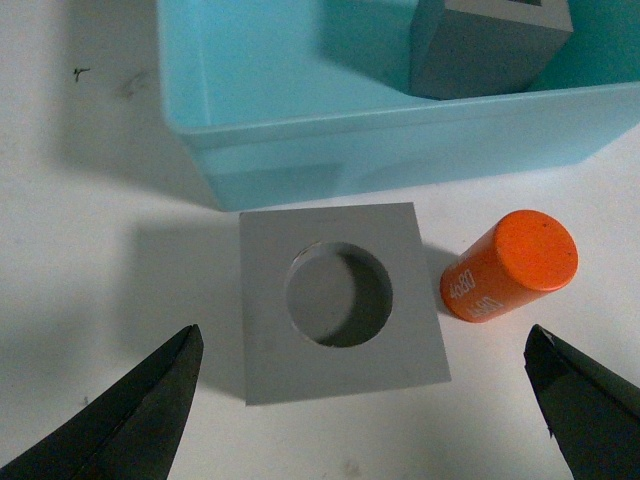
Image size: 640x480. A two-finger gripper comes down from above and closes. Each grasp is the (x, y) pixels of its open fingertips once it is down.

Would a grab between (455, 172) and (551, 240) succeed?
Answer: No

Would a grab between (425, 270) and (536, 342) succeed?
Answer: No

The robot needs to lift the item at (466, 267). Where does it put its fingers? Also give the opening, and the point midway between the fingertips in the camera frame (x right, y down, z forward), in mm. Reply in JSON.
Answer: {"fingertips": [[471, 220], [545, 317]], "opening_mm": 67, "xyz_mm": [108, 12, 229]}

